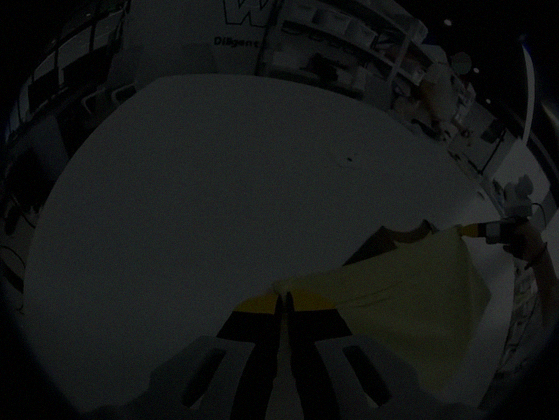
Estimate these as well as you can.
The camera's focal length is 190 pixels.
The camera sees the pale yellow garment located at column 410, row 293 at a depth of 0.14 metres.
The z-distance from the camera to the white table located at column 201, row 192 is 0.17 metres.
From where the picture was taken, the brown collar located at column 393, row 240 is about 0.18 metres away.
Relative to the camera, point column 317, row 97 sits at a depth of 0.55 metres.
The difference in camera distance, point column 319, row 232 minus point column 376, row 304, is 0.05 metres.
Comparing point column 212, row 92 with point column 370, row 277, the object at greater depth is point column 212, row 92.
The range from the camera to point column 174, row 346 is 0.08 metres.
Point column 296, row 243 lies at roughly 0.16 metres from the camera.
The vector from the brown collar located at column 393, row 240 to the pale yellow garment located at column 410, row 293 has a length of 0.07 metres.
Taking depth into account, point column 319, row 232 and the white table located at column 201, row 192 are 0.12 metres apart.
